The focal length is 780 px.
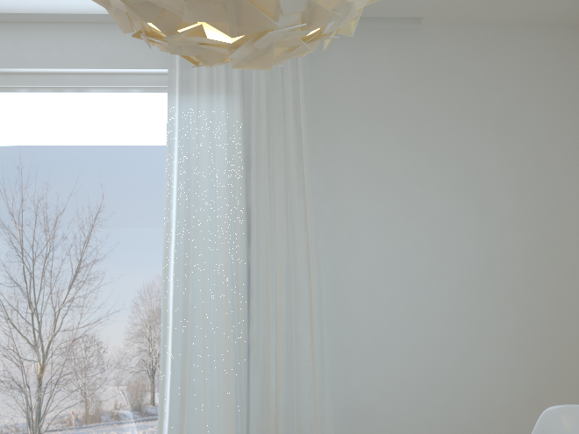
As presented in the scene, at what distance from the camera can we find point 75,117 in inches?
151

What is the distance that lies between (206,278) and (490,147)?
1.53 meters

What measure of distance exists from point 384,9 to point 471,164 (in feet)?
2.84

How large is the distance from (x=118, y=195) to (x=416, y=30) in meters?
1.69

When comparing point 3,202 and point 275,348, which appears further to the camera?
point 3,202

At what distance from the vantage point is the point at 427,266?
12.1 ft

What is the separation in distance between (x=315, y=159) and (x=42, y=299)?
56.4 inches

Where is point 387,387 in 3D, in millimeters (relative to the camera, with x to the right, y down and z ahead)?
(452, 790, 3572)

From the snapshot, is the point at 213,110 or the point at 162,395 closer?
the point at 162,395

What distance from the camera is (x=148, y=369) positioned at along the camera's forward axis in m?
3.64

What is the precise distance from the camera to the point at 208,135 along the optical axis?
12.1 feet

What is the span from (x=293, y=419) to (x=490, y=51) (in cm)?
206

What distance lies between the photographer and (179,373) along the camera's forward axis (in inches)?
137

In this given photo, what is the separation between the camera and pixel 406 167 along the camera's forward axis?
377 cm

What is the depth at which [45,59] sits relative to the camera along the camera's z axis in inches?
150

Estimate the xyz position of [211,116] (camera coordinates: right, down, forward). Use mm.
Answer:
(-367, -479, 3703)

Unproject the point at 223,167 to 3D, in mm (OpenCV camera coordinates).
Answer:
(-308, -230, 3648)

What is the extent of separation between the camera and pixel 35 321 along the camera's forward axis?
3661mm

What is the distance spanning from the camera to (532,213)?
375 centimetres

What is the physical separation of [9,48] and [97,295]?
4.16 feet

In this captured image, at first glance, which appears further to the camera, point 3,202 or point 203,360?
point 3,202
